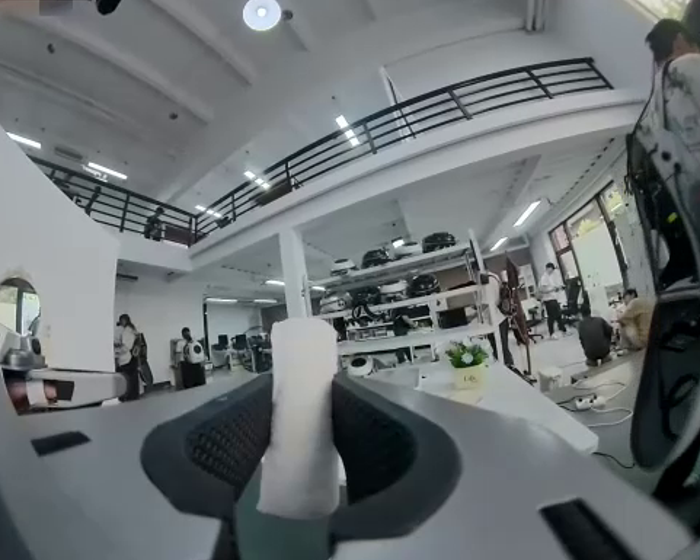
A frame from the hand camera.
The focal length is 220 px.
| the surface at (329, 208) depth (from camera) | 2.55 metres |
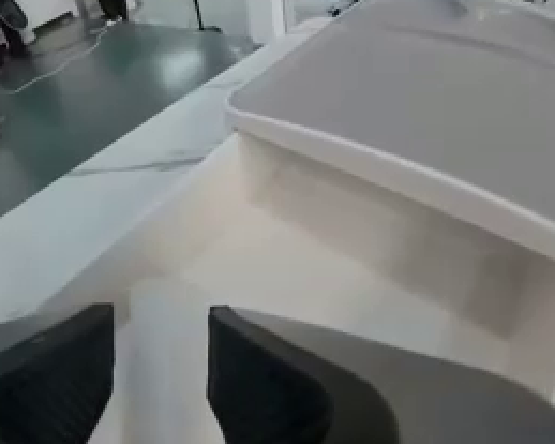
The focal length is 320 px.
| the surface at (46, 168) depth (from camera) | 1.42 metres |
